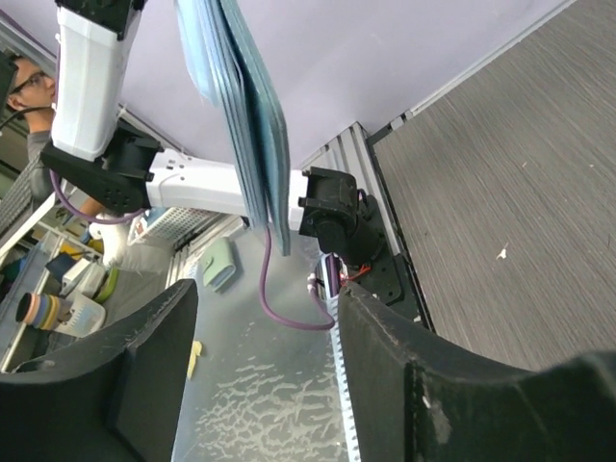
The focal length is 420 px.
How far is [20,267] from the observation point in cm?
358.3

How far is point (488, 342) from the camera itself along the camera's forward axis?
43.3 cm

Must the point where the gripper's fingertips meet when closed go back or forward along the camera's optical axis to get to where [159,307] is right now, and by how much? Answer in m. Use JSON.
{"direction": "back", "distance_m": 0.040}

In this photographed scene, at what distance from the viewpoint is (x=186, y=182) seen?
0.49 metres

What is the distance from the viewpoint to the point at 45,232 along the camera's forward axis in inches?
149.44

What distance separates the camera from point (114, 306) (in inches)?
133.23

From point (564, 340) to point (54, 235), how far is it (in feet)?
14.29

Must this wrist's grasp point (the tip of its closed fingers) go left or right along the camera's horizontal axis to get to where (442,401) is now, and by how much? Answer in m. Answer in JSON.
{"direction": "right", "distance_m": 0.035}

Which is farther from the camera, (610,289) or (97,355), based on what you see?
(610,289)

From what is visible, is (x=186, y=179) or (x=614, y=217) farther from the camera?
(x=186, y=179)

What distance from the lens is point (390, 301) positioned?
0.53 m

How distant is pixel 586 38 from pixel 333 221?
0.40 metres

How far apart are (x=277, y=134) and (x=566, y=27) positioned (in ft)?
2.13

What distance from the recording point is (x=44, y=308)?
307.6cm

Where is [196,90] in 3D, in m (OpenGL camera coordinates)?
(-0.199, 0.250, -0.731)

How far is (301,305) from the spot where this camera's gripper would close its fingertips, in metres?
0.50

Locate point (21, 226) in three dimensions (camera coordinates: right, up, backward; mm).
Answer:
(-498, 8, -681)

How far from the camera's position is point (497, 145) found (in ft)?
1.84

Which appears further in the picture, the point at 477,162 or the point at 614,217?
the point at 477,162

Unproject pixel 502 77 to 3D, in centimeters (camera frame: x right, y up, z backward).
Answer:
(27.7, 22.0, -62.0)

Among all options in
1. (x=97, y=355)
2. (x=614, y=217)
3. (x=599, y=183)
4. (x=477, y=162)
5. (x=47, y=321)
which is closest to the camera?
(x=97, y=355)

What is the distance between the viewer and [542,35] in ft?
2.01

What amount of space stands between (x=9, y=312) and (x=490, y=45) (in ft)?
12.80

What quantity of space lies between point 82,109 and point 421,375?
1.443 feet

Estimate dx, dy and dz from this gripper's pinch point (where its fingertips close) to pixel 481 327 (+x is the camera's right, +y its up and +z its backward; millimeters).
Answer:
(194, -80, -296)

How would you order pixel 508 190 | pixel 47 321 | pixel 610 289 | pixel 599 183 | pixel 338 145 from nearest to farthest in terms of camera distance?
pixel 610 289 → pixel 599 183 → pixel 508 190 → pixel 338 145 → pixel 47 321

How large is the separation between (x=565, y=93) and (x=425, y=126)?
0.19 m
